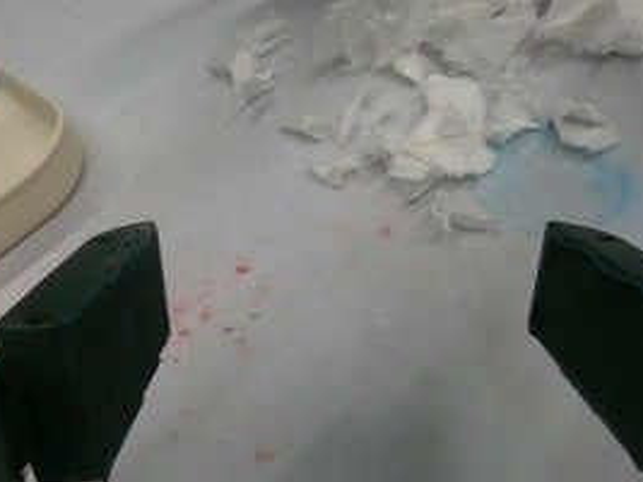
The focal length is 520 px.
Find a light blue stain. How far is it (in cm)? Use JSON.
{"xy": [547, 184], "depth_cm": 15.9}
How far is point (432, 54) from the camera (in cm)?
20.5
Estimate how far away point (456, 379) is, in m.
0.13
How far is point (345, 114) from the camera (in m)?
0.19
